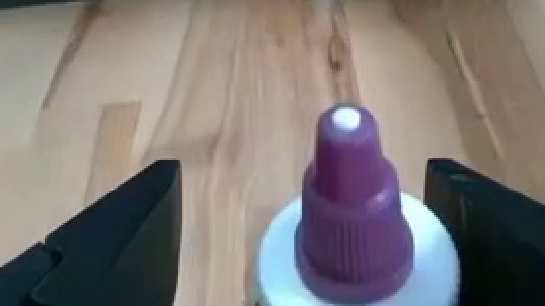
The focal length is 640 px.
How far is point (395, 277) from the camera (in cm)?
8.5
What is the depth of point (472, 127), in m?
0.226
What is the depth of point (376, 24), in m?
0.278
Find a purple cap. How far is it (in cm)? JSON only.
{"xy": [354, 247], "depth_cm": 8.2}
